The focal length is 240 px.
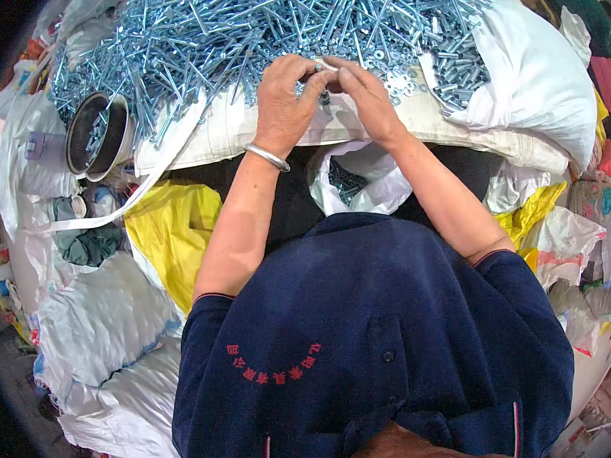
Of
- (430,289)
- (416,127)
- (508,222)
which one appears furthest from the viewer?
(508,222)

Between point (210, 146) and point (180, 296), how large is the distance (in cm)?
34.5

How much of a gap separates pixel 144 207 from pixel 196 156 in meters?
0.27

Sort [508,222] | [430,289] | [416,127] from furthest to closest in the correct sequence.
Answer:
[508,222], [416,127], [430,289]

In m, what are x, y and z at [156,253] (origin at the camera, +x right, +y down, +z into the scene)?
(-0.359, 0.057, 0.479)

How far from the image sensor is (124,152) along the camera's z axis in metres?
0.38

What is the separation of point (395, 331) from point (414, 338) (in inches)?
0.86

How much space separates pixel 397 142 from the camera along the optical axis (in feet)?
0.89

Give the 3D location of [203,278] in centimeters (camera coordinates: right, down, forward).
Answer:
(-14.1, 6.7, 29.6)

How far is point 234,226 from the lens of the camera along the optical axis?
0.28 m

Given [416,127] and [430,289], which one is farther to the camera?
[416,127]

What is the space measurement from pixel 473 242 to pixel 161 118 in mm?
601

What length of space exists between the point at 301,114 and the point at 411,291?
228mm

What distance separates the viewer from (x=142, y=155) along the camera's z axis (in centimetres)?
39.8

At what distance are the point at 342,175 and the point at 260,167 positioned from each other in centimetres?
59.8

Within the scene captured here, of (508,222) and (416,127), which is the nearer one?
(416,127)

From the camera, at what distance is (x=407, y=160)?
0.904 feet

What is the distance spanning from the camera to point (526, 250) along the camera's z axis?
408mm

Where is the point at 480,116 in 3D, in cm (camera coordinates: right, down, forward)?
(30.0, -19.9, 28.9)

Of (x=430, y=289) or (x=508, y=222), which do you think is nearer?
(x=430, y=289)

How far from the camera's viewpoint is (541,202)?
1.587 feet

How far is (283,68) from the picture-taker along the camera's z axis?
218 mm

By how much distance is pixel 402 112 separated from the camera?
1.158 ft
